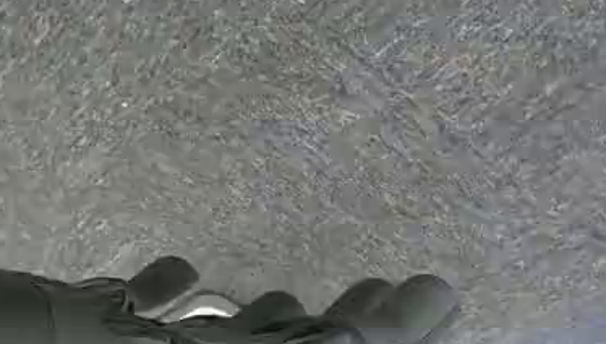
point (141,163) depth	97.7 cm.
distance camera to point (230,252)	110.9 cm.
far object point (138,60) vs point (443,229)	Point (443,229).
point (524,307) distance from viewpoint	116.7 cm.
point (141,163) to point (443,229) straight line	44.8 cm.
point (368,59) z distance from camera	83.7 cm.
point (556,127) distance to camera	89.5 cm.
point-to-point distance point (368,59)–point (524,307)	56.2 cm.
